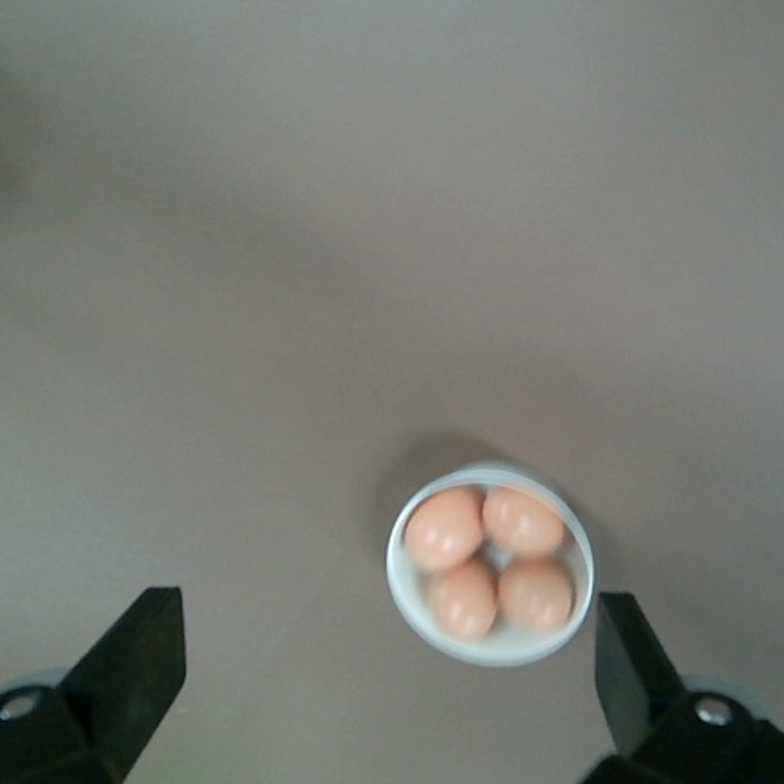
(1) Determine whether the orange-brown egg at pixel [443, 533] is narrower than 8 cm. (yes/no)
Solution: yes
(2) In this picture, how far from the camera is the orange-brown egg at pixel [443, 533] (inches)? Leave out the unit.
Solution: 15.8
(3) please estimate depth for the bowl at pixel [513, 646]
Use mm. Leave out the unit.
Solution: 423
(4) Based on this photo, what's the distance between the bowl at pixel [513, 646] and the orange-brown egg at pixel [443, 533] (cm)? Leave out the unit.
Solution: 8.8
